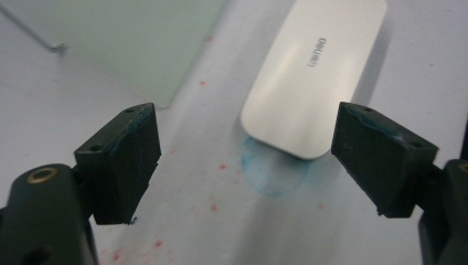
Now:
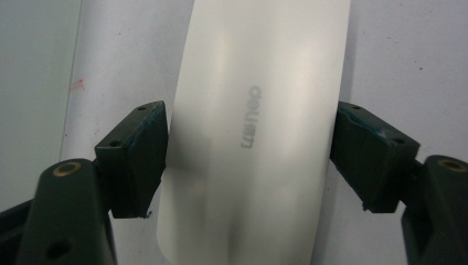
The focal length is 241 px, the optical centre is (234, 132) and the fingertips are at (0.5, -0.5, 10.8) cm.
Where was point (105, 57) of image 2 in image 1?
[229, 28]
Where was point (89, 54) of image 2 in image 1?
[221, 25]
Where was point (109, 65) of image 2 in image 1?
[231, 32]
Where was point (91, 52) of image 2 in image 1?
[222, 24]
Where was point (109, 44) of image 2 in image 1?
[234, 22]
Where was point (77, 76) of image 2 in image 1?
[210, 35]
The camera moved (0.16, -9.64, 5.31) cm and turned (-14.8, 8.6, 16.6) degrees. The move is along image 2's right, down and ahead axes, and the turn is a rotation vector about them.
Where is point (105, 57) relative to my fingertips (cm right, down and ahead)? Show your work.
Match in image 1: (229, 28)
Lens distortion: small
Corrected for the turn = (229, 28) rotated by (14.8, -8.6, -16.6) degrees = (143, -47)
Shift in y = -47 - 57 = -104 px
Pixels from centre = -47 - 132 = -179 px
Depth = (focal length * move down - pixels from centre * move ahead) / shift = (241 * (-9.64) - (-179) * 5.31) / (-104) = (-2323.24 - (-950.49)) / (-104) = -1372.75 / (-104) = 13.2 cm
Right of the camera = (x - centre x) * depth / focal length = (105 - 234) * 13.2 / 241 = -7.1 cm
Down from the camera = (y - centre y) * depth / focal length = (57 - 132) * 13.2 / 241 = -4.1 cm
Offset = (right, down, depth) - fingertips = (-7.1, -4.1, 13.2) - (0.5, -0.5, 10.8) = (-7.6, -3.6, 2.4) cm
Between the fingers? no
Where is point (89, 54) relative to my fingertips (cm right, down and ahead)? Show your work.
Match in image 1: (221, 25)
Lens distortion: small
Corrected for the turn = (221, 25) rotated by (14.8, -8.6, -16.6) degrees = (132, -49)
Shift in y = -49 - 54 = -103 px
Pixels from centre = -49 - 132 = -181 px
Depth = (focal length * move down - pixels from centre * move ahead) / shift = (241 * (-9.64) - (-181) * 5.31) / (-103) = (-2323.24 - (-961.11)) / (-103) = -1362.13 / (-103) = 13.2 cm
Right of the camera = (x - centre x) * depth / focal length = (89 - 234) * 13.2 / 241 = -7.9 cm
Down from the camera = (y - centre y) * depth / focal length = (54 - 132) * 13.2 / 241 = -4.3 cm
Offset = (right, down, depth) - fingertips = (-7.9, -4.3, 13.2) - (0.5, -0.5, 10.8) = (-8.4, -3.8, 2.4) cm
Between the fingers? no
